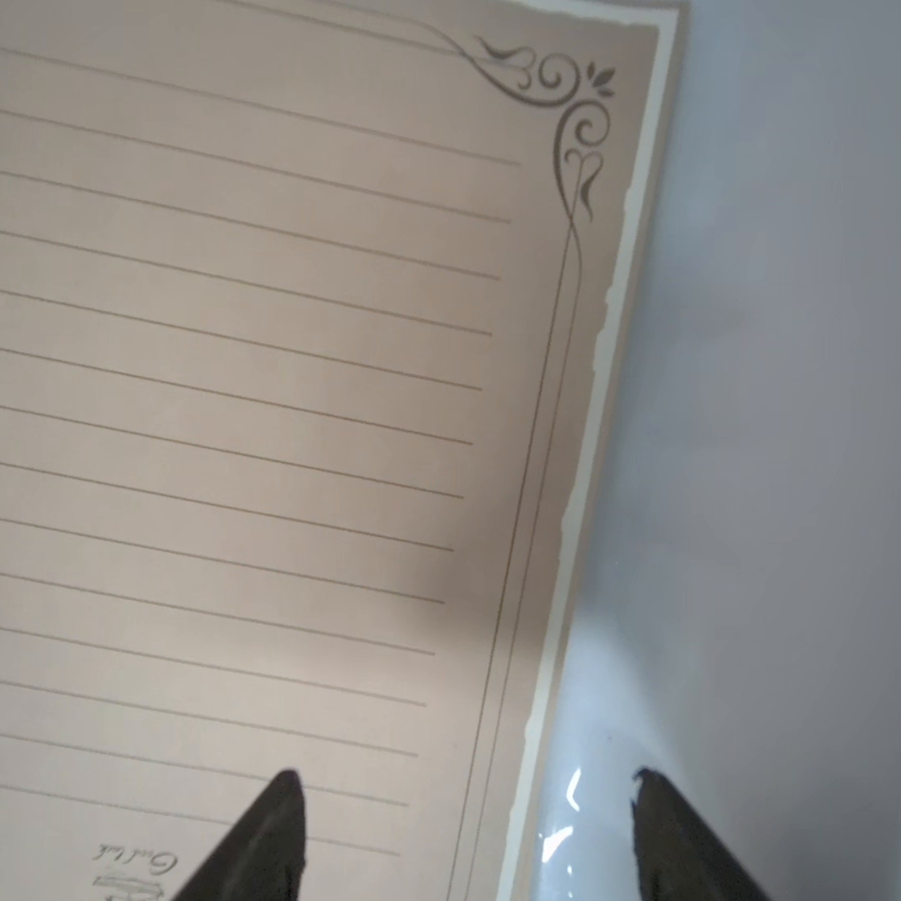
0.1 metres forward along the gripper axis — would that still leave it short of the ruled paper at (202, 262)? no
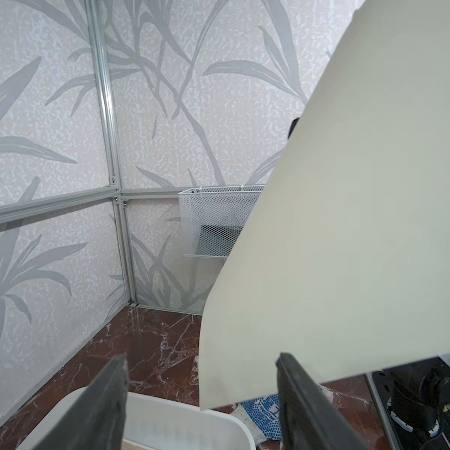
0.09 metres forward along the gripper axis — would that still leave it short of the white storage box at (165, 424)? yes
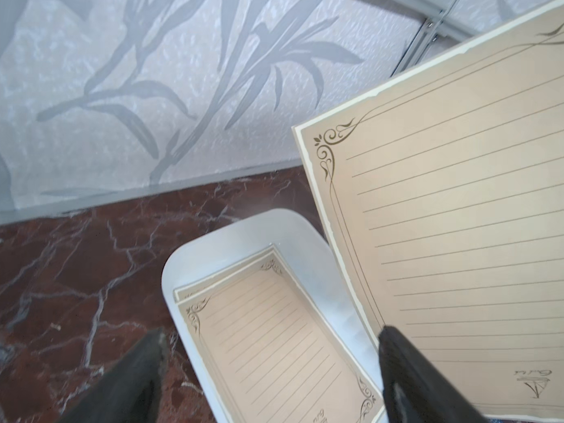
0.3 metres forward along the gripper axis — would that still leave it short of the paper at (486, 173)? no
